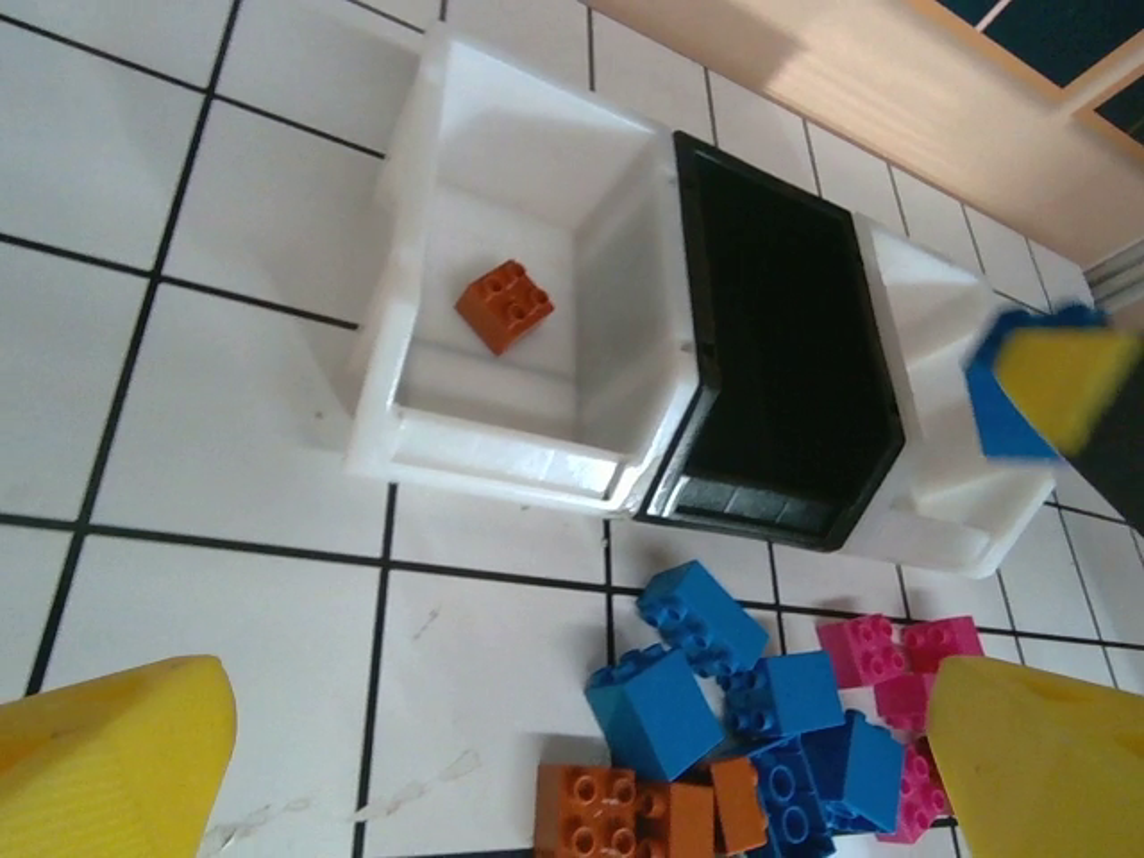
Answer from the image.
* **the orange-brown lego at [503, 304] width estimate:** 35mm.
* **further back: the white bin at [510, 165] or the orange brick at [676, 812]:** The white bin.
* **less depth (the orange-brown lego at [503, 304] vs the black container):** The orange-brown lego.
